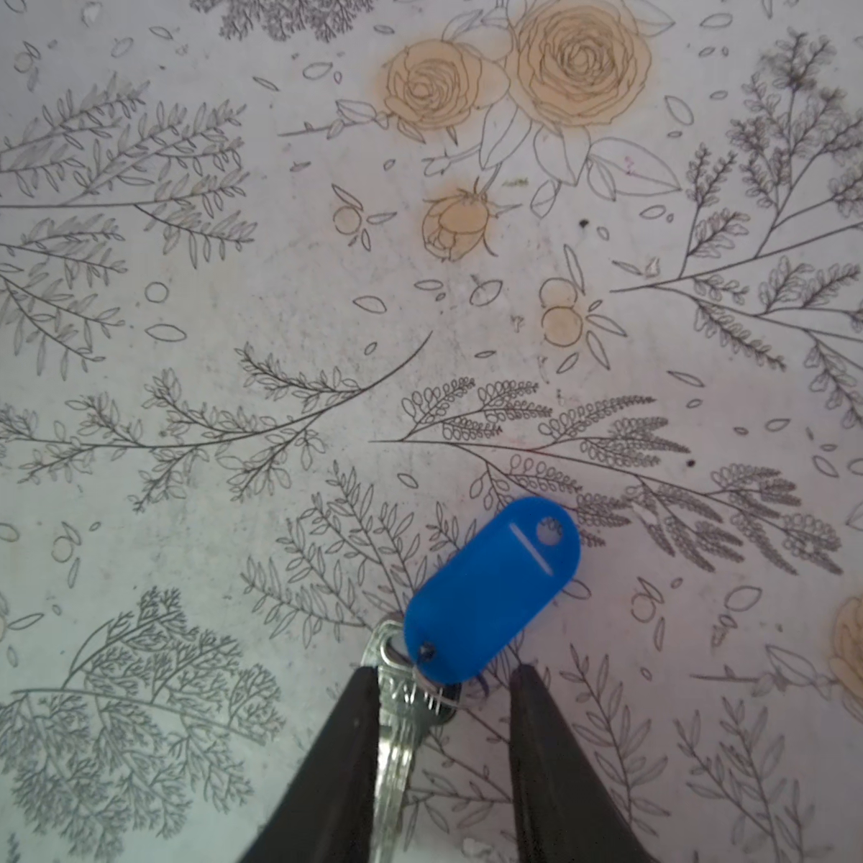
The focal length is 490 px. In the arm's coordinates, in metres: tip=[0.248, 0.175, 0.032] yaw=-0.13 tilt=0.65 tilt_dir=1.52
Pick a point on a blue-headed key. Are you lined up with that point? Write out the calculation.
Blue-headed key: at (508, 573)
Going straight down, the gripper lands at: (444, 669)
Offset right in the image ≈ 0.015 m
Offset up in the image ≈ 0.020 m
Image right, in the arm's axes = (cos(yaw), sin(yaw)) = (cos(-0.13), sin(-0.13)) = (0.992, -0.130)
Image up, in the arm's axes = (-sin(yaw), cos(yaw)) = (0.130, 0.992)
Move = offset right × image right + offset up × image up = 0.015 × (0.992, -0.130) + 0.020 × (0.130, 0.992) = (0.017, 0.018) m
New position = tip + move = (0.248, 0.175) + (0.017, 0.018) = (0.265, 0.193) m
Distance to move = √(0.017² + 0.018²) = 0.025 m
Lined up (within 0.02 m)? 0.025 ≥ 0.02, so no
